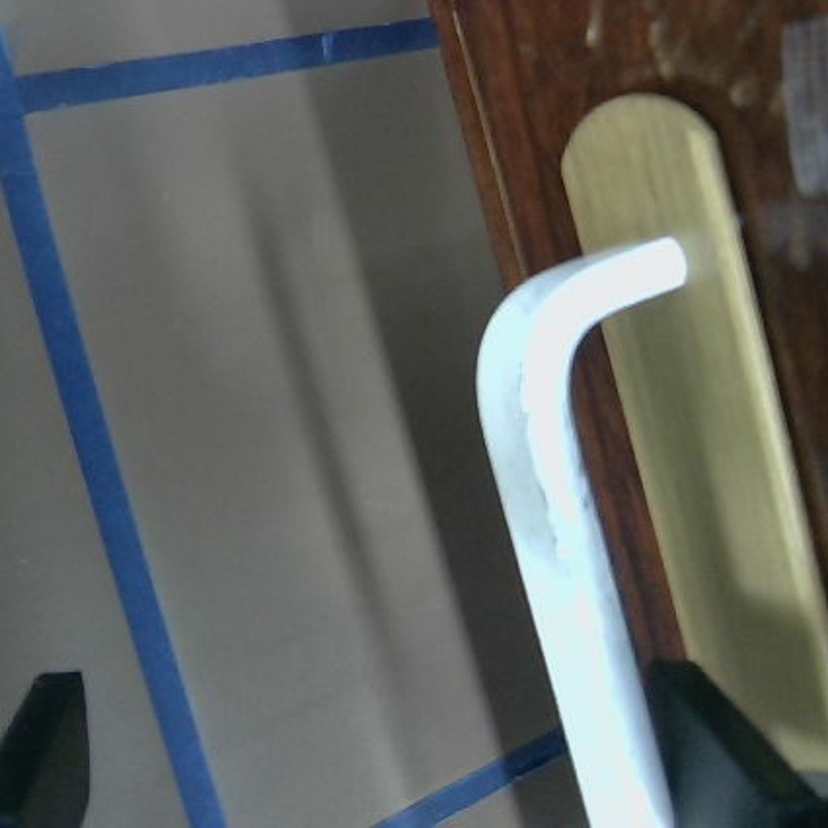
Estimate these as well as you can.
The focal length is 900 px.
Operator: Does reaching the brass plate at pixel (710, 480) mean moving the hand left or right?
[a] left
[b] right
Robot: [b] right
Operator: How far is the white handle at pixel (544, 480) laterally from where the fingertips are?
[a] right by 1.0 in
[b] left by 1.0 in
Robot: [a] right by 1.0 in
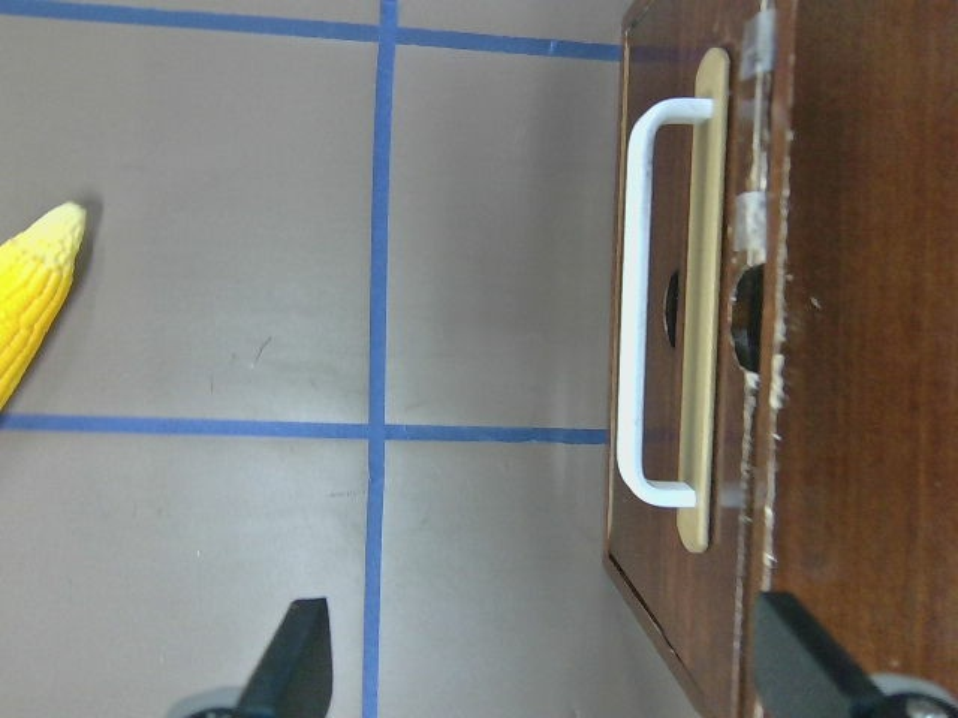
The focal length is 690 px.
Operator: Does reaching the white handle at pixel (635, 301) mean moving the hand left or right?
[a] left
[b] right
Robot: [b] right
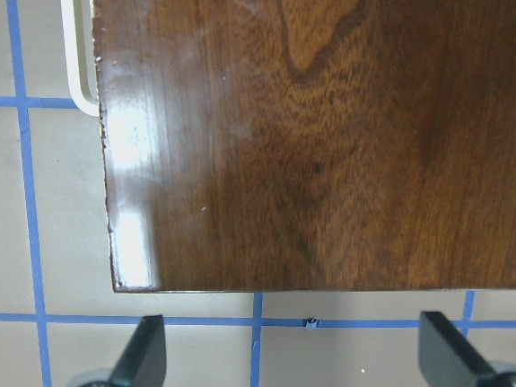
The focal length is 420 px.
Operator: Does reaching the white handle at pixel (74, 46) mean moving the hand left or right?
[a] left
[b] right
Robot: [a] left
